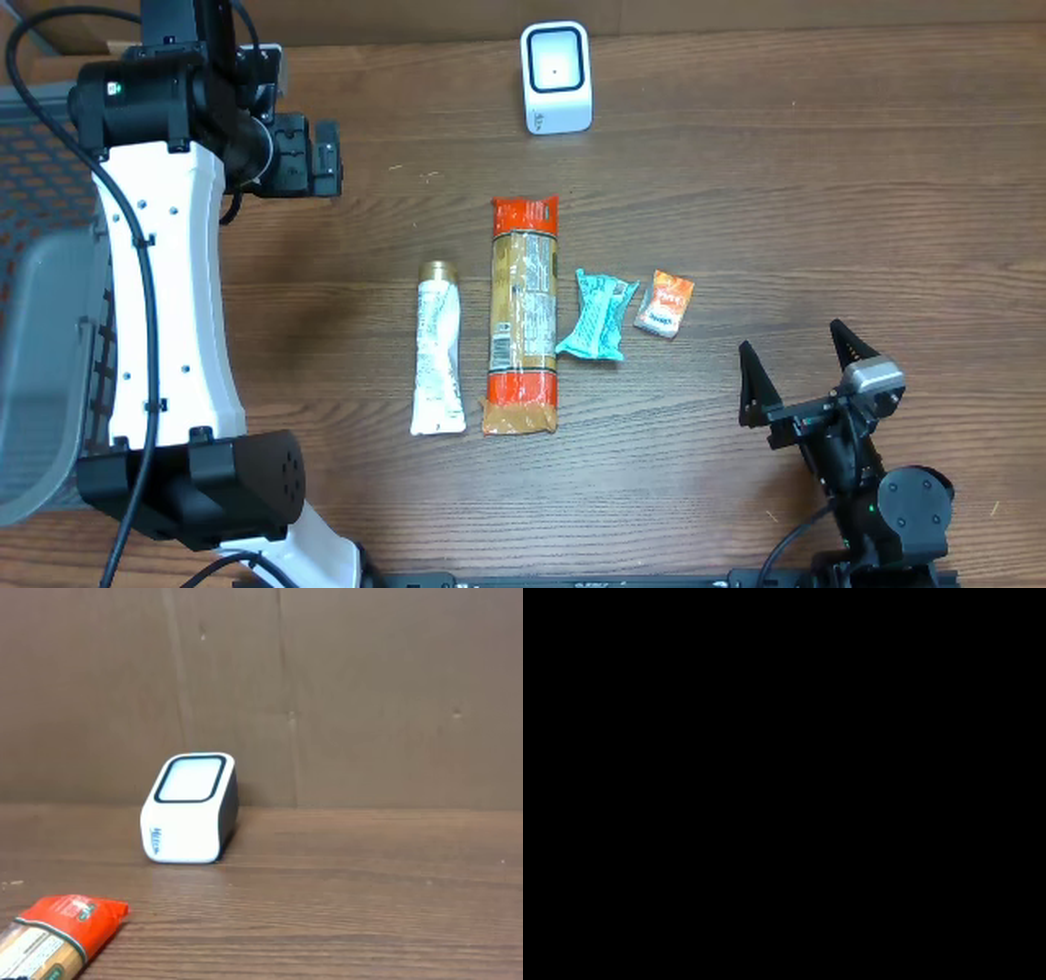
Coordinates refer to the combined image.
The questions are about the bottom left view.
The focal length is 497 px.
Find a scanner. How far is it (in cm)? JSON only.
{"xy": [191, 806], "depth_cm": 53.6}
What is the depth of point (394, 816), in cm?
61.7
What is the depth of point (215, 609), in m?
0.591
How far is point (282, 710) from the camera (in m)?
0.622
